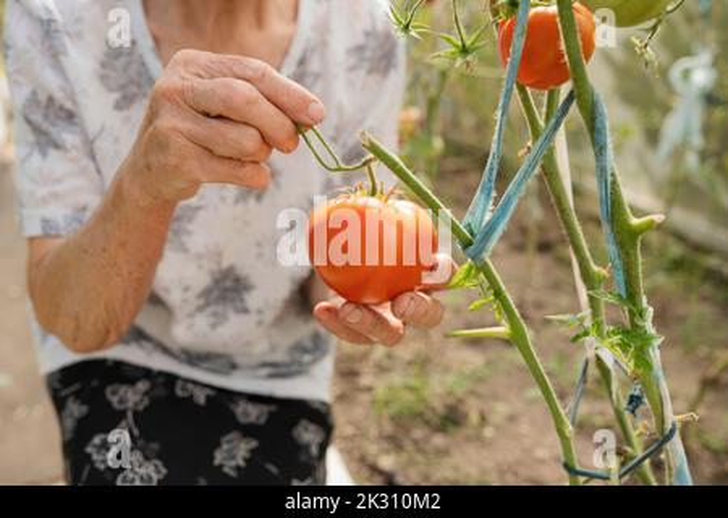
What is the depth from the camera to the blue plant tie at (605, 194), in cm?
61.3
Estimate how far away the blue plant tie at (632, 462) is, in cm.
76.6
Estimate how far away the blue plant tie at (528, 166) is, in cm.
60.0
